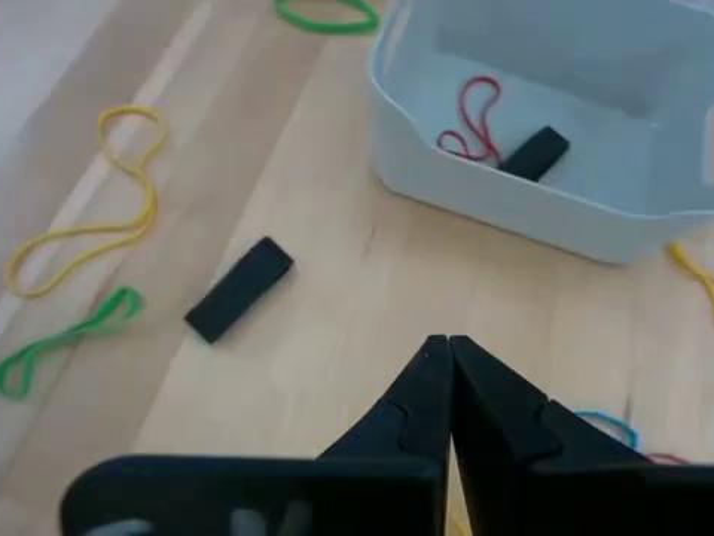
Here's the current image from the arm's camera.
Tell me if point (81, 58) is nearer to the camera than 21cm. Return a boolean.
false
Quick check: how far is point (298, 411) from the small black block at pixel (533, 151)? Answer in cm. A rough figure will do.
21cm
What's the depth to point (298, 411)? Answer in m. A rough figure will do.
0.24m
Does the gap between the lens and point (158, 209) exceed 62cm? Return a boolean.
false
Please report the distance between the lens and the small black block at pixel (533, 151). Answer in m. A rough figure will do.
0.29m
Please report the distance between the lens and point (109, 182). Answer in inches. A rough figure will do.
11in
